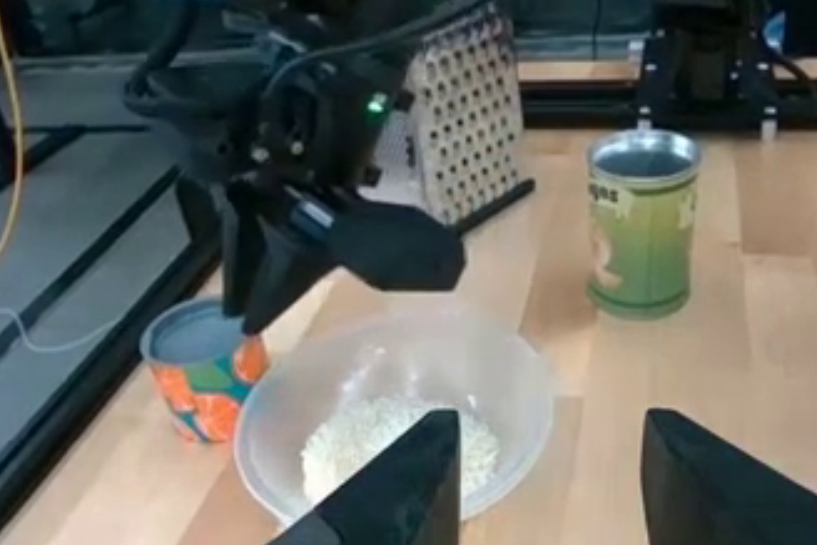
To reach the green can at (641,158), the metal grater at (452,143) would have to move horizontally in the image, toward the right.
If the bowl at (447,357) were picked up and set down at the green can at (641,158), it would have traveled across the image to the right.
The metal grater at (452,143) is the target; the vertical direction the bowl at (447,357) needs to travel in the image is up.
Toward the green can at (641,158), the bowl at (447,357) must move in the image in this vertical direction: up.
